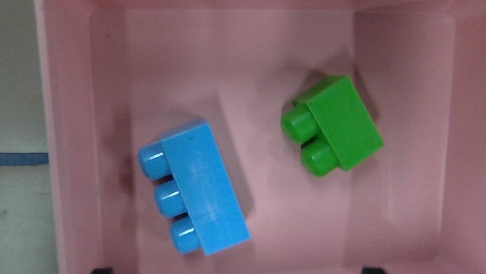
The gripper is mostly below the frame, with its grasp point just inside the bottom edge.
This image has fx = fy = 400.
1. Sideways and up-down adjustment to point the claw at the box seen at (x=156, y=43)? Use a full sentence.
The alignment correction needed for the box in the gripper's frame is 2.1 in to the left and 4.1 in up.
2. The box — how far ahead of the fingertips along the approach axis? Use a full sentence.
The approach-axis offset between the TCP and the box is 6.2 in.
